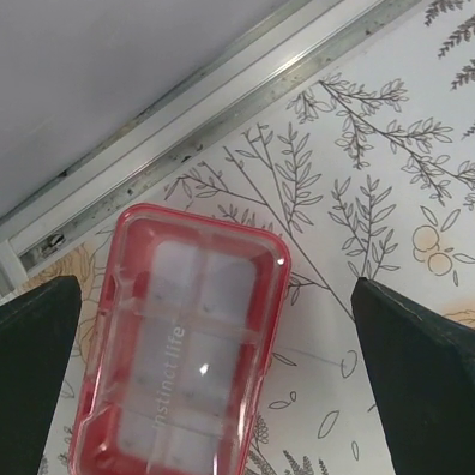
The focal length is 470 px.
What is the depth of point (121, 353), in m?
0.19
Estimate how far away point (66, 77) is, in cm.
17.4
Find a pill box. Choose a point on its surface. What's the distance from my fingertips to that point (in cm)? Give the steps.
Where the fingertips would meet: at (216, 290), depth ≈ 14.9 cm
Pill box: at (194, 286), depth ≈ 18.9 cm
Forward = object depth − fingertip depth = 18.9 − 14.9 = 4.0 cm
Right of the fingertips ≈ -0.9 cm
Down from the fingertips ≈ 0.3 cm
Straight-line distance = √(forward² + right² + down²) = √(4.0² + (-0.9)² + 0.3²) = 4.1 cm
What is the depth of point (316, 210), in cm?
17.9
